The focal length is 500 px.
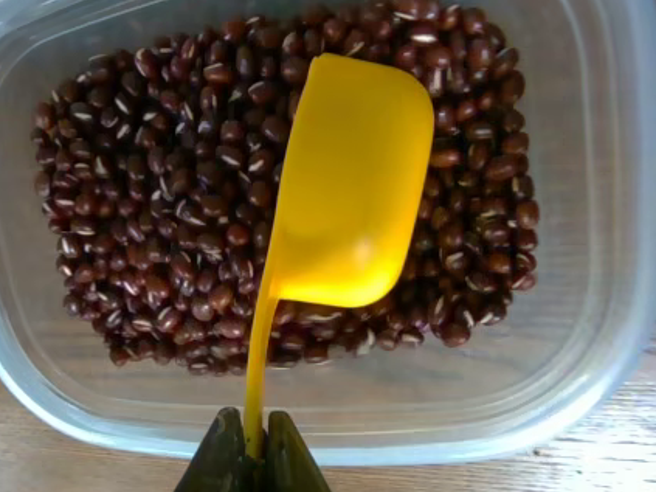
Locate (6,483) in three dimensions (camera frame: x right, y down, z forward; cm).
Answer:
(-16.4, 12.2, 23.6)

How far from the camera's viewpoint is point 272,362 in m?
0.143

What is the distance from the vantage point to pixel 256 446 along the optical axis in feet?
0.266

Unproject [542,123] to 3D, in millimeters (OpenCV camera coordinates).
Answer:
(64, -37, 162)

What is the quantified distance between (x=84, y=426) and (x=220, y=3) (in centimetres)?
14.0

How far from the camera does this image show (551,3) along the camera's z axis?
157mm

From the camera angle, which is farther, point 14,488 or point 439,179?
point 14,488

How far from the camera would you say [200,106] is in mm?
132

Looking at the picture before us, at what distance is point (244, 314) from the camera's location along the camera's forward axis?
13.8cm

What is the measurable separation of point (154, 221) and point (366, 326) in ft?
0.215

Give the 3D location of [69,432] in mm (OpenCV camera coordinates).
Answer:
(-70, 51, 128)

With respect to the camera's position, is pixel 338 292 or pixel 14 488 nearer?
pixel 338 292

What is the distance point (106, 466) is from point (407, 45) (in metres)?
0.217

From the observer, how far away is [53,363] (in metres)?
0.215

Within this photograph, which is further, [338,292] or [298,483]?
[338,292]

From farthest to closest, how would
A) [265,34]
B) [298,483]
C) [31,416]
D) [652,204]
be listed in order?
1. [31,416]
2. [265,34]
3. [652,204]
4. [298,483]

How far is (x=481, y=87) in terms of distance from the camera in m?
0.128

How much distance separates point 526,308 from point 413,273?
6.1 centimetres

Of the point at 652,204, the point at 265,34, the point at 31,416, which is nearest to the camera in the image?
the point at 652,204

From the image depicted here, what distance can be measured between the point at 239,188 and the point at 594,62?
0.362 feet

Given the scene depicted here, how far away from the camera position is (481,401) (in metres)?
0.185

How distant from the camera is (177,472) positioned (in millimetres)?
215

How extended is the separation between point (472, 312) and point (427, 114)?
0.166 feet
